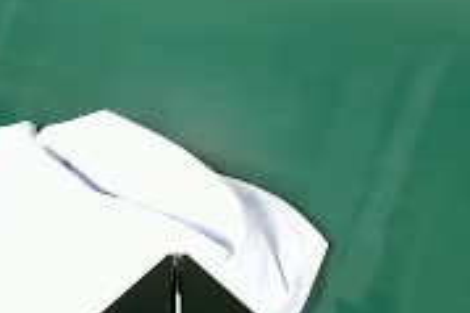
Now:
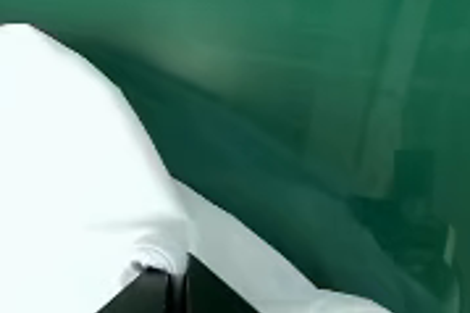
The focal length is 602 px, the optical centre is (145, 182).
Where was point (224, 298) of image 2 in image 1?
on the gripper
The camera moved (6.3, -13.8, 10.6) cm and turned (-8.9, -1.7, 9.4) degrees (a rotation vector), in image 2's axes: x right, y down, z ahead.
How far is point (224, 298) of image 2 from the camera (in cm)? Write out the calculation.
Same point in image 1: it moves with the camera, so can't triangulate
Depth ≈ 13.7 cm
